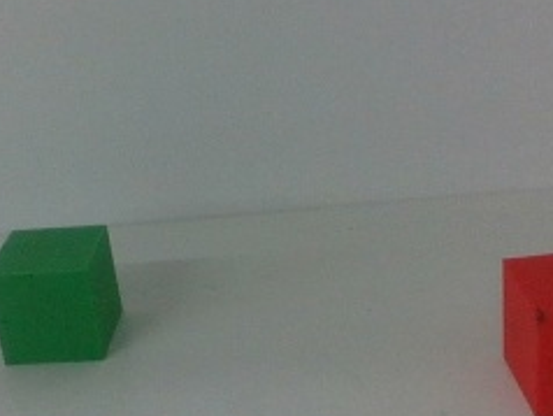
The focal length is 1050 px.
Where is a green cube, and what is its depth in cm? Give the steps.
Position in the image: (49, 275)
Endpoints: (47, 228), (57, 360)
Span in the image = √((57 − 47)² + (360 − 228)²) = 132 px
Actual span ≈ 6.8 cm
Depth = focal length × actual span / span in the image = 1050 × 6.8 / 132 = 54.1 cm
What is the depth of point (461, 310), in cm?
52.1
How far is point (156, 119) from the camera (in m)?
0.636
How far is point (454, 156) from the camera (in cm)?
64.1
